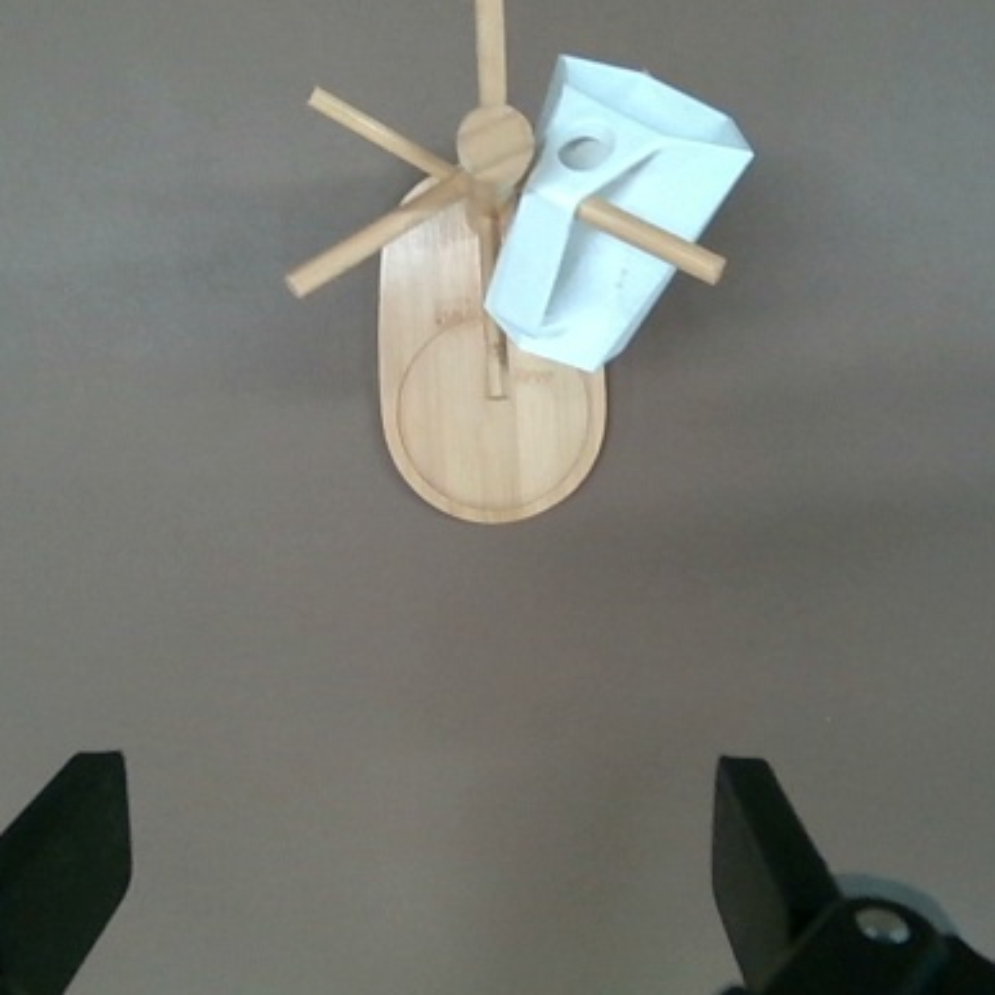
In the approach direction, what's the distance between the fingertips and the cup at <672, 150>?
199 mm.
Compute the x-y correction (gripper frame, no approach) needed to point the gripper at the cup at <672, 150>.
76 mm right, then 147 mm up.
